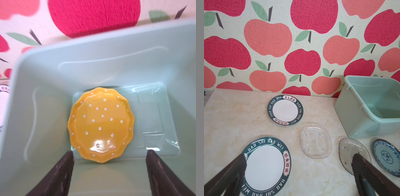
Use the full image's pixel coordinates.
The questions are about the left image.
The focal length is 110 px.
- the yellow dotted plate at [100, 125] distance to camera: 32.1 centimeters.
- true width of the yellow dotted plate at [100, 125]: 19.0 centimeters.
